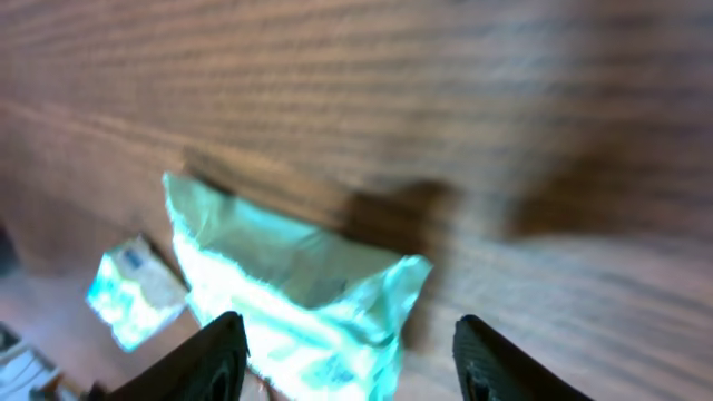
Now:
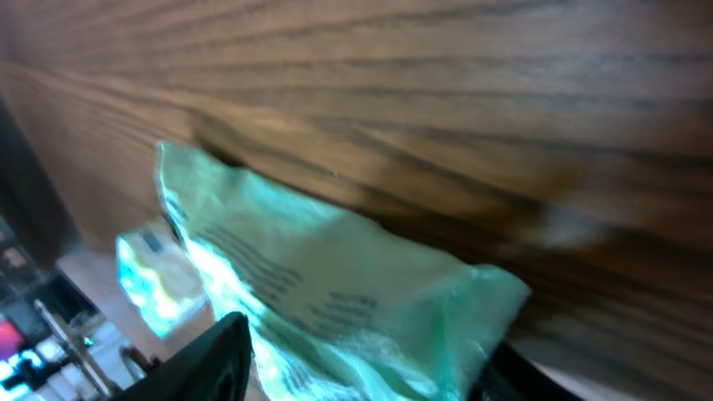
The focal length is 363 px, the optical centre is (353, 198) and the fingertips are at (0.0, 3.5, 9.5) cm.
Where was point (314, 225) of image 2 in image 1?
[296, 237]
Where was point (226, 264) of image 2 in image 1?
[234, 266]
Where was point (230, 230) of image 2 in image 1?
[231, 242]
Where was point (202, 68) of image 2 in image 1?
[203, 120]
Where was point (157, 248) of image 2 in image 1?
[139, 264]
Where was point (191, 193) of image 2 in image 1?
[195, 215]
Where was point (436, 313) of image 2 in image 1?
[381, 289]
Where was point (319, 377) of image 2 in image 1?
[301, 344]
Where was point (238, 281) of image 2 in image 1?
[245, 278]
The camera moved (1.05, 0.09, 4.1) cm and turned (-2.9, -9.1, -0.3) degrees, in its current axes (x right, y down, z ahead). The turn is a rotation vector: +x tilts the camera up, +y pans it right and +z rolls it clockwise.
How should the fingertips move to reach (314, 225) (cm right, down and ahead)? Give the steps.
Same point in image 1: (296, 237)
Lens distortion: small
Corrected for the turn = (296, 237) rotated by (2.9, 9.1, 0.3) degrees = (354, 218)
Shift in x = 354 - 314 = 40 px
Pixels from centre = 354 - 353 = 1 px
Depth = (focal length × move right - pixels from centre × move ahead) / shift = (363 × 1.05 - 1 × 4.1) / 40 = (381.15 - 4.1) / 40 = 377.05 / 40 = 9.4 cm
Right of the camera = (x - centre x) × depth / focal length = (314 - 353) × 9.4 / 363 = -1.0 cm
Down from the camera = (y - centre y) × depth / focal length = (225 - 198) × 9.4 / 363 = 0.7 cm
From the fingertips = (right, down, depth) - fingertips = (-1.0, 0.7, 9.4) - (0.0, 3.5, 9.5) = (-1.0, -2.8, -0.1) cm
Between the fingers? no
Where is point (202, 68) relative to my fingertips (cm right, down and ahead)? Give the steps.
Same point in image 1: (203, 120)
Lens distortion: small
Corrected for the turn = (203, 120) rotated by (2.9, 9.1, 0.3) degrees = (266, 104)
Shift in x = 266 - 202 = 64 px
Pixels from centre = 266 - 353 = -87 px
Depth = (focal length × move right - pixels from centre × move ahead) / shift = (363 × 1.05 - (-87) × 4.1) / 64 = (381.15 - (-356.7)) / 64 = 737.85 / 64 = 11.5 cm
Right of the camera = (x - centre x) × depth / focal length = (202 - 353) × 11.5 / 363 = -4.8 cm
Down from the camera = (y - centre y) × depth / focal length = (68 - 198) × 11.5 / 363 = -4.1 cm
From the fingertips = (right, down, depth) - fingertips = (-4.8, -4.1, 11.5) - (0.0, 3.5, 9.5) = (-4.8, -7.6, 2.0) cm
Between the fingers? no
